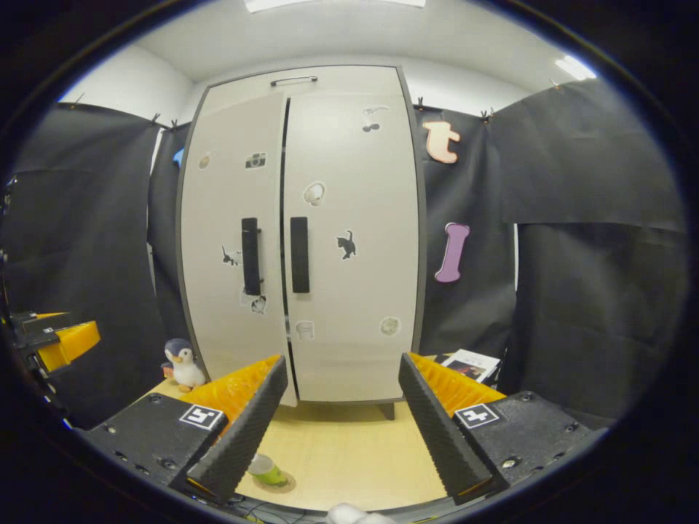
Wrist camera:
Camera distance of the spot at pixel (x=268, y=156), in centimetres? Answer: About 32.3 cm.
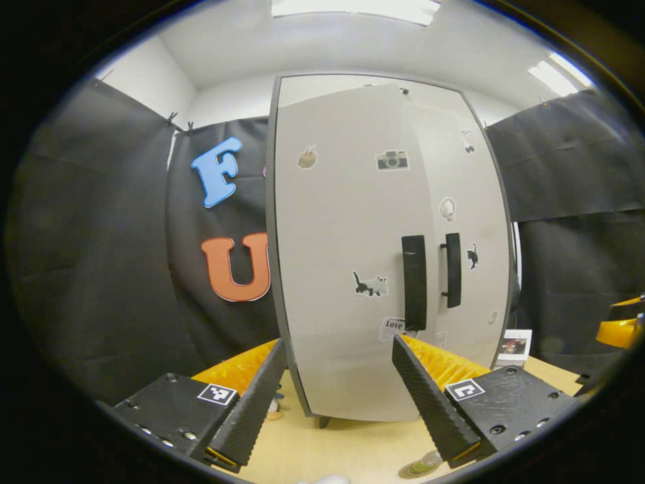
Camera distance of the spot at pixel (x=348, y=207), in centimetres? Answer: About 30.0 cm.
